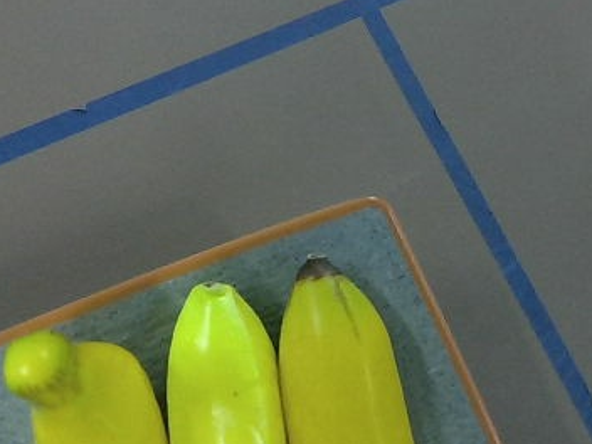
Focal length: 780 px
What's the camera depth reading for the point at <301, 385> (mm)?
~241 mm

Is the point at <199, 214> nearer to the point the photo was taken from than the point at <394, 266>?
No

Which one is closer to the lens, the point at <439, 355> or the point at <441, 305>, in this image?
The point at <439, 355>

how far the point at <441, 305> from the point at <253, 325>
Measure in mm.
~119 mm

